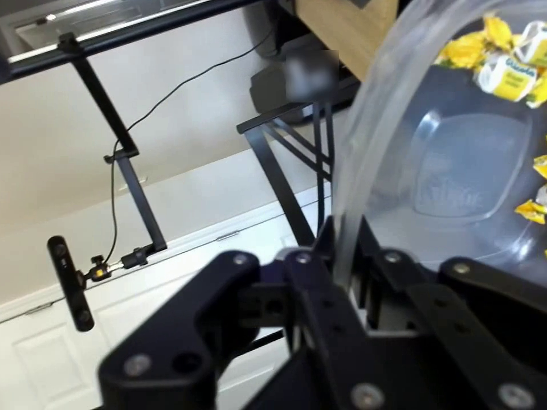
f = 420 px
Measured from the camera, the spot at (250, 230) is 210 centimetres away.
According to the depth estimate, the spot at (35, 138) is 174 centimetres from the camera.
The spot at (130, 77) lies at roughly 171 centimetres from the camera.
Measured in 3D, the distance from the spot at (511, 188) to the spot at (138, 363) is 20 centimetres.
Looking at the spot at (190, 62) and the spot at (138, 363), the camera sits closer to the spot at (138, 363).
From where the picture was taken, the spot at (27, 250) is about 188 centimetres away.
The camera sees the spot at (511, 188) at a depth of 22 centimetres.
